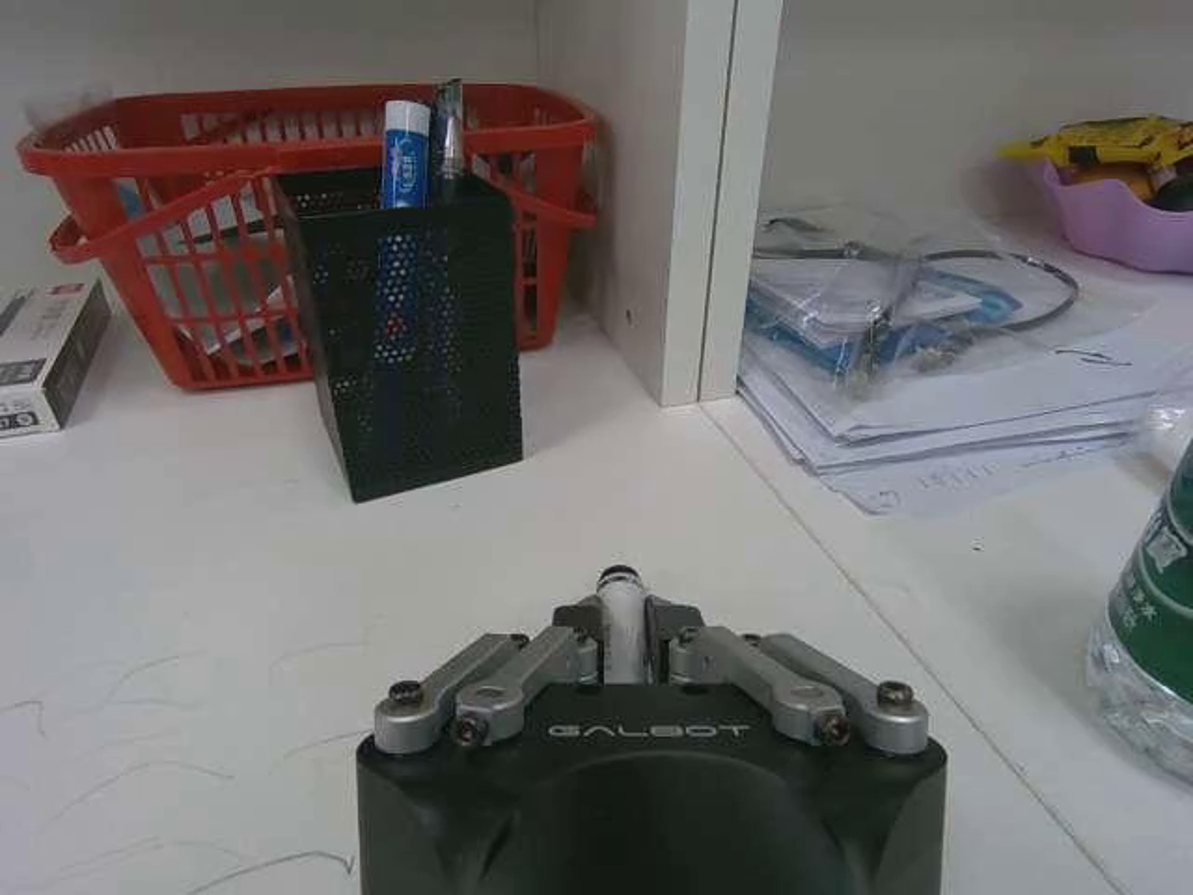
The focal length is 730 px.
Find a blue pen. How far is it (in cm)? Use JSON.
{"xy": [407, 150], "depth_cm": 27.3}
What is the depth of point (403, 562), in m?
0.25
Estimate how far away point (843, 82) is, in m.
0.53
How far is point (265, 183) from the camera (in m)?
0.29
